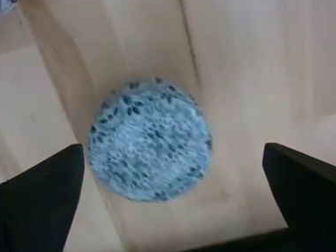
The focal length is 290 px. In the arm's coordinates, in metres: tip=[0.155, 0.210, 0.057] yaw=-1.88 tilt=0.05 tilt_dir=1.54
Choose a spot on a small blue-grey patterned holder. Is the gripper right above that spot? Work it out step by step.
Small blue-grey patterned holder: at (151, 138)
Spot straight below the gripper: (179, 127)
Gap right in the image ≈ -0.013 m
Gap up in the image ≈ -0.006 m
Image right, in the arm's axes = (cos(yaw), sin(yaw)) = (cos(-1.88), sin(-1.88)) = (-0.304, -0.953)
Image up, in the arm's axes = (-sin(yaw), cos(yaw)) = (0.953, -0.304)
Move = gap right · image right + gap up · image up = -0.013 · (-0.304, -0.953) + (-0.006) · (0.953, -0.304) = (-0.002, 0.014) m
Target = tip + move = (0.155, 0.210) + (-0.002, 0.014) = (0.153, 0.224) m
Length of the move = √((-0.002)² + 0.014²) = 0.014 m
Lined up (within 0.02 m)? 0.014 < 0.02, so yes
